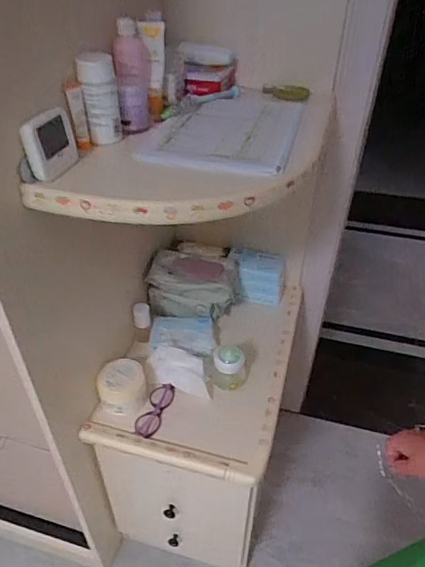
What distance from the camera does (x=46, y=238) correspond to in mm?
938

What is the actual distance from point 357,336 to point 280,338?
809 mm

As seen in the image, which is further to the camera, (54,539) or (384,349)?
(384,349)

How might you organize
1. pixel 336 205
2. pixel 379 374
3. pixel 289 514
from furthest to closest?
1. pixel 379 374
2. pixel 289 514
3. pixel 336 205

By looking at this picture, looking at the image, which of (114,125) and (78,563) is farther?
(78,563)

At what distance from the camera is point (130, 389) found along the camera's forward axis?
853 mm

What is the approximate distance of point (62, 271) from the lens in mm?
1007

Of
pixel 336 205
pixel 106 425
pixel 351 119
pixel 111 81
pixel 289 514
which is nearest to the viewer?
pixel 111 81

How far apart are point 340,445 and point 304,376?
0.234 m

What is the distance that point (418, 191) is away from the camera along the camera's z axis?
240.6 centimetres

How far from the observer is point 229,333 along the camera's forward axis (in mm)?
1022

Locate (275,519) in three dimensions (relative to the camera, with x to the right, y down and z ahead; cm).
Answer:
(17.1, 64.1, 121.2)

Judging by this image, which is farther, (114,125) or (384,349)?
(384,349)

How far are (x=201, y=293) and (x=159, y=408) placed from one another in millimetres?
267

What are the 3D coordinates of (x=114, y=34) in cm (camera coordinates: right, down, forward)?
(-14.2, -35.9, 64.5)

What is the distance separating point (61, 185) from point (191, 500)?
69.7 cm

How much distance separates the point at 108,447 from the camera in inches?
32.55

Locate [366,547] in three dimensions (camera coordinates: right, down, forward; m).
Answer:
(0.403, 0.691, 1.169)

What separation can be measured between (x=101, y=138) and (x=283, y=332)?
23.91 inches

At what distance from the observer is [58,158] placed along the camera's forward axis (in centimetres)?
59.1

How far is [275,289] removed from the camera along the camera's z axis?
3.629 feet

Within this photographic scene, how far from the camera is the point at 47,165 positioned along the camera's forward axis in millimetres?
575

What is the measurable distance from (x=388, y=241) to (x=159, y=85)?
1.728 m
